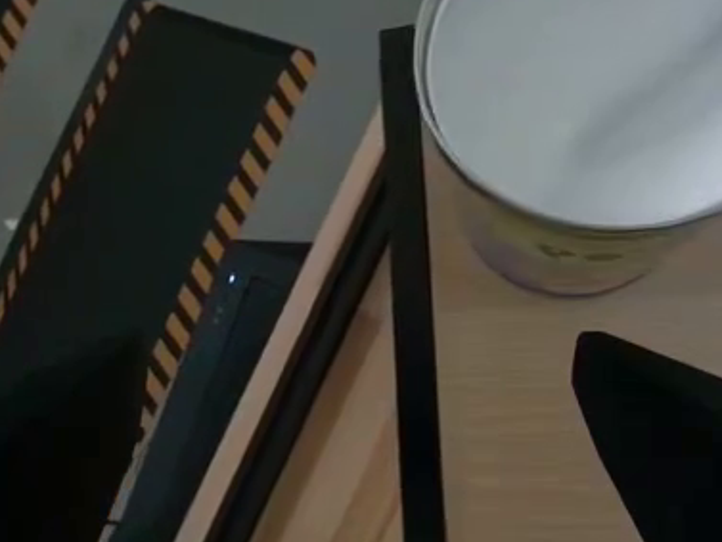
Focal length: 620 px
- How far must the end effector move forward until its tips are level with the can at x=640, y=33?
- 0.011 metres
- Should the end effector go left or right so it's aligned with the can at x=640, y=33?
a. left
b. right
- b
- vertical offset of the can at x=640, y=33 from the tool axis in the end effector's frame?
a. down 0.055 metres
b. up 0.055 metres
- b
